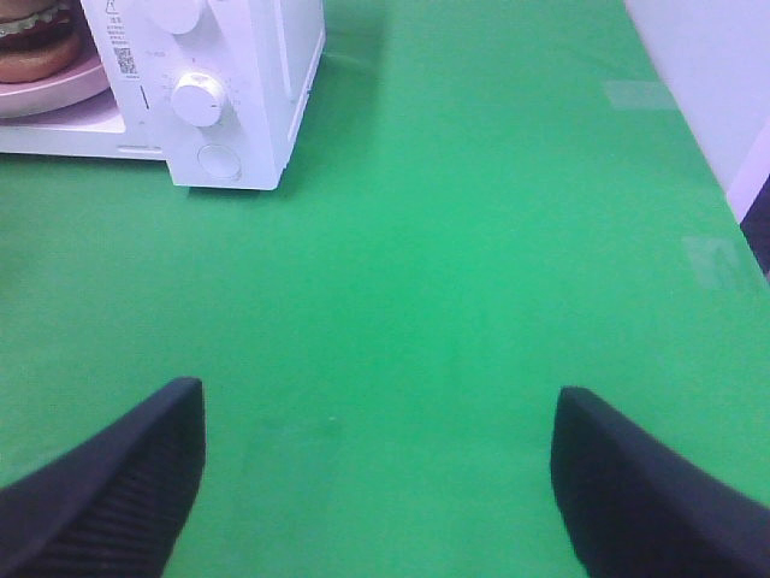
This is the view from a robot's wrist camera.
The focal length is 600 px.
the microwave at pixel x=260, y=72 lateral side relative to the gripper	left
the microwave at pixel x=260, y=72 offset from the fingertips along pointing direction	14.4 inches
